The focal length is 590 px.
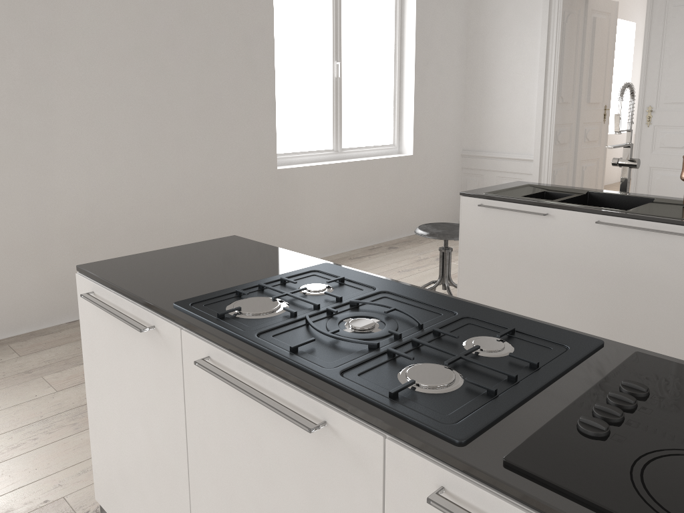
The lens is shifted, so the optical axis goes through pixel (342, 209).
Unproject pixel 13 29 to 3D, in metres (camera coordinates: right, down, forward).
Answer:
(-1.85, -1.01, 3.32)

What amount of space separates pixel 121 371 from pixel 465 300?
37.4 inches

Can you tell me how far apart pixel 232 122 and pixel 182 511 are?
3.29m

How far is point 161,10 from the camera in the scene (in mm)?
3915

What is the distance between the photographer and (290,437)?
1.09 metres

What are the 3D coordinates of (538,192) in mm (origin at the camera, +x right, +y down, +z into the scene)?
(1078, -91, 3236)

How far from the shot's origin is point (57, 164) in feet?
11.7

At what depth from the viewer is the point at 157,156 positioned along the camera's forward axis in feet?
13.2

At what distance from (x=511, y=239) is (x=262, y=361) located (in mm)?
2129

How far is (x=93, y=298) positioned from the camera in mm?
1635

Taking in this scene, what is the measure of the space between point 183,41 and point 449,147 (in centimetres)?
329

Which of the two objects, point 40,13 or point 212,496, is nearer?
point 212,496

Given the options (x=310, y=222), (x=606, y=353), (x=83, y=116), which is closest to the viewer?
(x=606, y=353)

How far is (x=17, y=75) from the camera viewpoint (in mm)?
3362

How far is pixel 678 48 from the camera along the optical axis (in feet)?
17.9

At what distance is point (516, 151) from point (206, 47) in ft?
11.3

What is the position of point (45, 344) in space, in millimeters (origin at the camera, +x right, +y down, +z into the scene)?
(-1703, 775, 3387)

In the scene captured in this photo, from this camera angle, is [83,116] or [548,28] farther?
[548,28]

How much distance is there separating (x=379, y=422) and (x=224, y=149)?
3677 mm

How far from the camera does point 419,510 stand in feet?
2.89

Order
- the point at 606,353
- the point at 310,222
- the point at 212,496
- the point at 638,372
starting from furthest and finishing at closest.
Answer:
1. the point at 310,222
2. the point at 212,496
3. the point at 606,353
4. the point at 638,372

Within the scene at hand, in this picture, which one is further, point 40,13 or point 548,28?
point 548,28

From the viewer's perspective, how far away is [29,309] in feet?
11.7
